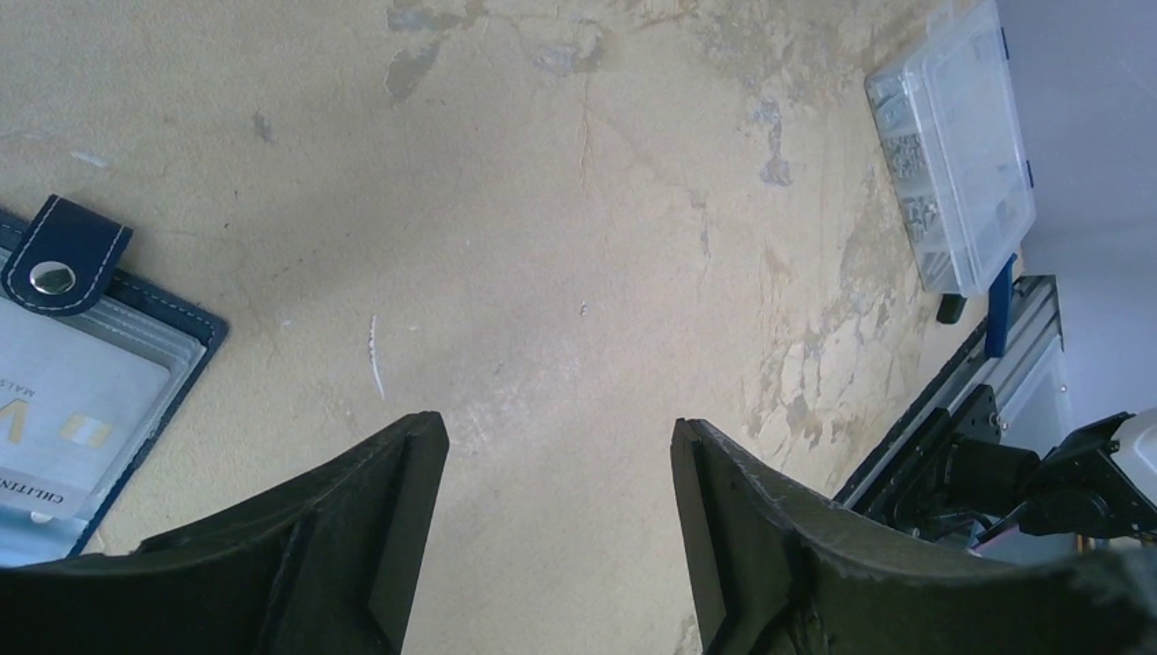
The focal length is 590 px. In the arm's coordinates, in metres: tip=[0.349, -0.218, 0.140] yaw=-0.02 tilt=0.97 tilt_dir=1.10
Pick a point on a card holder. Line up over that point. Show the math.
Card holder: pixel (109, 347)
Where the gripper would land: (409, 386)
Error right in the picture ≈ -0.100 m
Error up in the picture ≈ 0.019 m
Picture right, in the arm's axes = (cos(yaw), sin(yaw)) = (cos(-0.02), sin(-0.02)) = (1.000, -0.020)
Picture up, in the arm's axes = (-sin(yaw), cos(yaw)) = (0.020, 1.000)
Move = error right × picture right + error up × picture up = -0.100 × (1.000, -0.020) + 0.019 × (0.020, 1.000) = (-0.100, 0.021) m
Goal = tip + move = (0.349, -0.218) + (-0.100, 0.021) = (0.249, -0.197) m
Length of the move = √((-0.100)² + 0.021²) = 0.102 m
Lined up already (within 0.02 m)? 0.102 ≥ 0.02, so no
